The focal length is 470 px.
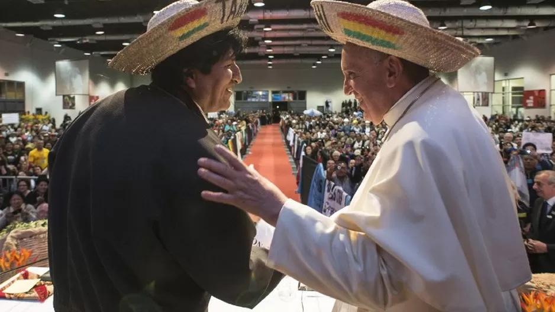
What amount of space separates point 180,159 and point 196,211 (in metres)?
0.13

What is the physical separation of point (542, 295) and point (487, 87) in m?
14.4

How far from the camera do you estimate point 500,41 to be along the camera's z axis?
1080 inches

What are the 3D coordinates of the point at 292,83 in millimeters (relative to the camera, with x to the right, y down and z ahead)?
(1363, -6550, 42656)

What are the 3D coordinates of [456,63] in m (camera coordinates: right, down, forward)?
(0.61, -0.32, 1.62)

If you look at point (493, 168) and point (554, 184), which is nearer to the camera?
point (493, 168)

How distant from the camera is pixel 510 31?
75.3 feet

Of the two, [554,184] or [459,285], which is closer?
[459,285]

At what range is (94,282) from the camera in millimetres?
1191

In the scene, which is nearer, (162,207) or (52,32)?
(162,207)

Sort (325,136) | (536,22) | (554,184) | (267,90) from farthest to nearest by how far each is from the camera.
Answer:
(267,90)
(536,22)
(325,136)
(554,184)

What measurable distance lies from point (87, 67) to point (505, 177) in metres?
19.4

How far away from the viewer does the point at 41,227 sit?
3270mm

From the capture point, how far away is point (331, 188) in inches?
237

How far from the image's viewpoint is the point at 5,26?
20312 millimetres

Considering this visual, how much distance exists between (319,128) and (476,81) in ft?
26.6

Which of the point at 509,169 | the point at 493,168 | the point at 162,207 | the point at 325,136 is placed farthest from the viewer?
the point at 325,136

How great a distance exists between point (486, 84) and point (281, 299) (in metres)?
14.5

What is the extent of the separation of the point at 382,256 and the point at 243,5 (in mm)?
802

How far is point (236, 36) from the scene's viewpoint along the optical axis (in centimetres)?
141

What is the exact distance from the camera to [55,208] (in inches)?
51.6

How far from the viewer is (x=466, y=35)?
23750mm

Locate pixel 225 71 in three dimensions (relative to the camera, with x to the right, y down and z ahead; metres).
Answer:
(-0.15, -0.25, 1.39)
